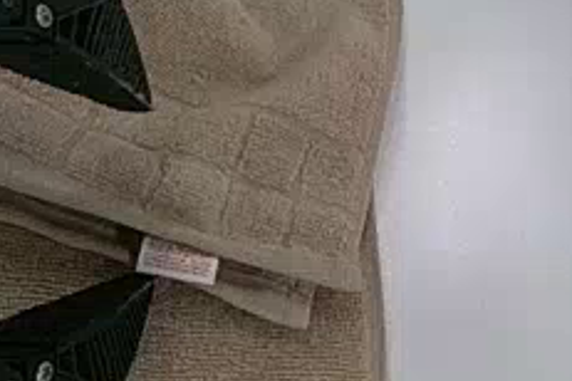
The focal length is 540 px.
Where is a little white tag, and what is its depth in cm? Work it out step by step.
Pixel: (167, 261)
Opposite edges: (140, 253), (216, 272)
Span in the image = √((216 − 140)² + (272 − 253)²) = 78 px
Physical span ≈ 2.7 cm
Distance = focal length × physical span / span in the image = 540 × 2.7 / 78 = 18.7 cm
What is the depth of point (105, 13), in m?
0.15
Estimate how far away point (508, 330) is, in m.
0.26
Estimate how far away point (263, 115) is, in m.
0.22
